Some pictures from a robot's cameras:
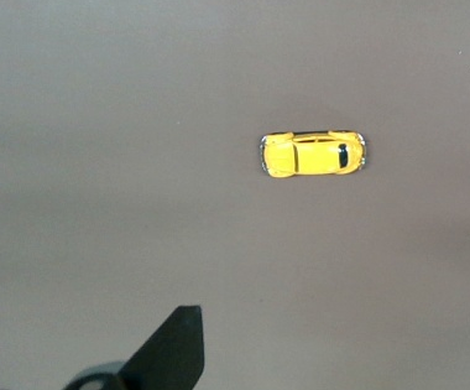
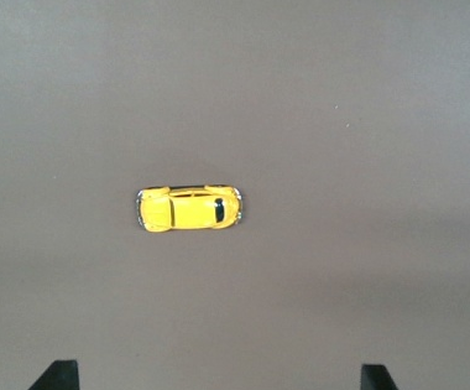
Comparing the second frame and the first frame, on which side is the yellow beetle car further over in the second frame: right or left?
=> Left.
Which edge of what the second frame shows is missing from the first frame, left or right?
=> Right.
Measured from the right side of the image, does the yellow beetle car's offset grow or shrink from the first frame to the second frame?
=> Grow.
